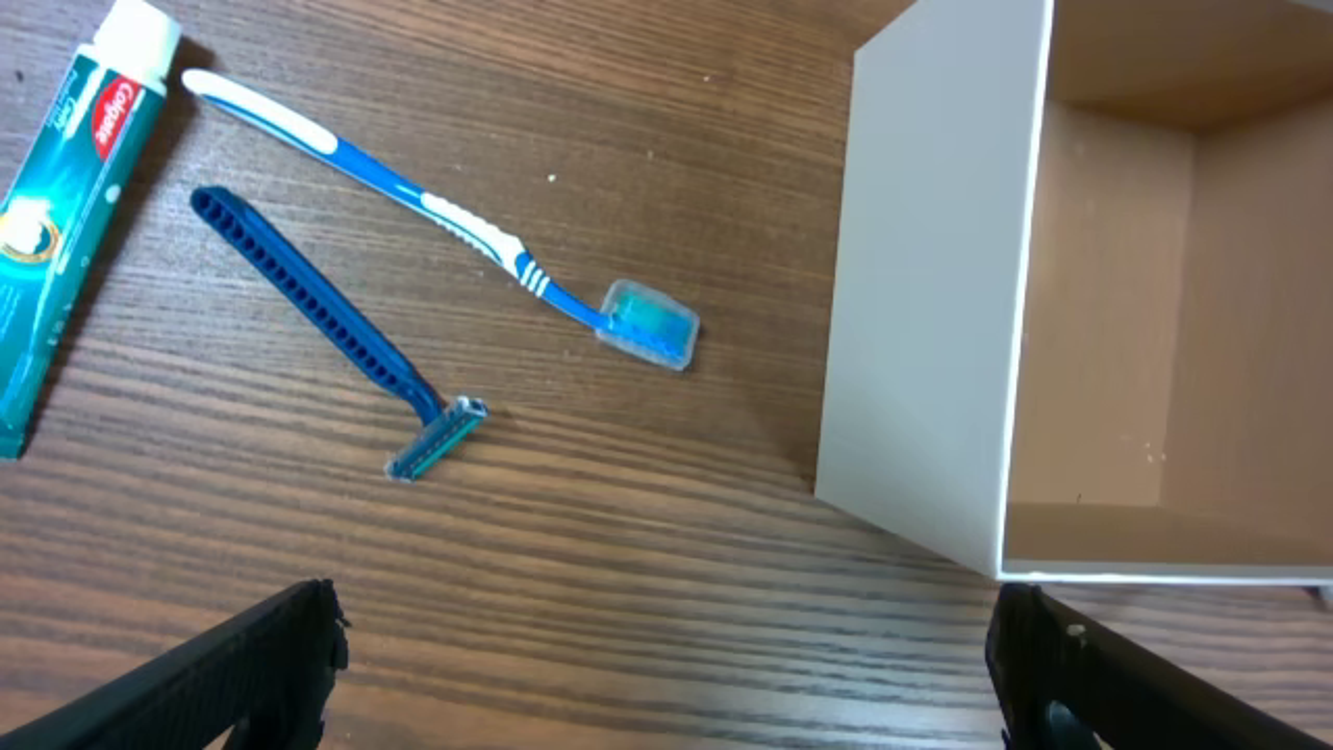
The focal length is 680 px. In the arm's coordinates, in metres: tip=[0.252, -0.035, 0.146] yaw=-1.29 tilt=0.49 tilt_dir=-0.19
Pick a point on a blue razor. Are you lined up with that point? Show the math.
Blue razor: at (450, 419)
Where the gripper would land: (563, 458)
Gap right in the picture ≈ -0.038 m
Gap up in the picture ≈ 0.017 m
Picture right, in the arm's axes = (cos(yaw), sin(yaw)) = (cos(-1.29), sin(-1.29)) = (0.277, -0.961)
Picture up, in the arm's axes = (-sin(yaw), cos(yaw)) = (0.961, 0.277)
Move = gap right × picture right + gap up × picture up = -0.038 × (0.277, -0.961) + 0.017 × (0.961, 0.277) = (0.006, 0.041) m
Target = tip + move = (0.252, -0.035) + (0.006, 0.041) = (0.258, 0.006) m
Length of the move = √(0.006² + 0.041²) = 0.041 m
Lined up (within 0.02 m)? 0.041 ≥ 0.02, so no
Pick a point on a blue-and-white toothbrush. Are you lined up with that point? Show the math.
Blue-and-white toothbrush: at (646, 323)
Where the gripper would land: (563, 458)
Gap right in the picture ≈ 0.029 m
Gap up in the picture ≈ 0.050 m
Picture right, in the arm's axes = (cos(yaw), sin(yaw)) = (cos(-1.29), sin(-1.29)) = (0.277, -0.961)
Picture up, in the arm's axes = (-sin(yaw), cos(yaw)) = (0.961, 0.277)
Move = gap right × picture right + gap up × picture up = 0.029 × (0.277, -0.961) + 0.050 × (0.961, 0.277) = (0.056, -0.014) m
Target = tip + move = (0.252, -0.035) + (0.056, -0.014) = (0.308, -0.049) m
Length of the move = √(0.056² + (-0.014)²) = 0.058 m
Lined up (within 0.02 m)? 0.058 ≥ 0.02, so no
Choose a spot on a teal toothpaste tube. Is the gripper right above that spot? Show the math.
Teal toothpaste tube: at (57, 207)
Where the gripper would land: (563, 458)
Gap right in the picture ≈ -0.149 m
Gap up in the picture ≈ 0.079 m
Picture right, in the arm's axes = (cos(yaw), sin(yaw)) = (cos(-1.29), sin(-1.29)) = (0.277, -0.961)
Picture up, in the arm's axes = (-sin(yaw), cos(yaw)) = (0.961, 0.277)
Move = gap right × picture right + gap up × picture up = -0.149 × (0.277, -0.961) + 0.079 × (0.961, 0.277) = (0.035, 0.165) m
Target = tip + move = (0.252, -0.035) + (0.035, 0.165) = (0.287, 0.130) m
Length of the move = √(0.035² + 0.165²) = 0.169 m
Lined up (within 0.02 m)? 0.169 ≥ 0.02, so no
